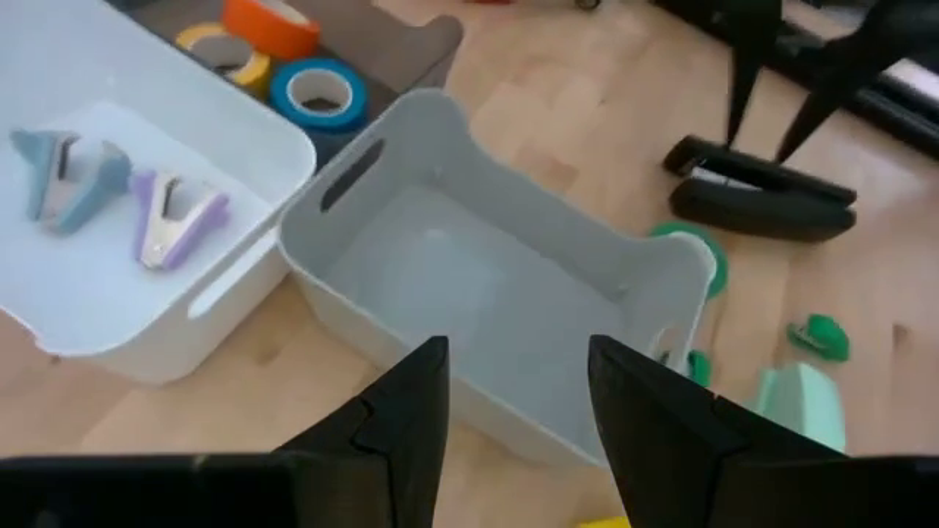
Prompt: How far does the camera sit from the purple staple remover @ (170, 236)?
A: 26.1 centimeters B: 17.3 centimeters C: 39.4 centimeters D: 11.4 centimeters
Response: A

Prompt: How far does the camera sit from the blue tape roll @ (314, 78)?
A: 15.0 centimeters B: 32.7 centimeters
Response: B

Prompt: How far does the camera sit from the white tray @ (103, 82)?
A: 176.4 centimeters B: 97.2 centimeters C: 53.5 centimeters D: 29.5 centimeters
Response: D

Prompt: How far does the camera sit from the grey bin @ (435, 248)?
A: 31.5 centimeters B: 64.8 centimeters
Response: A

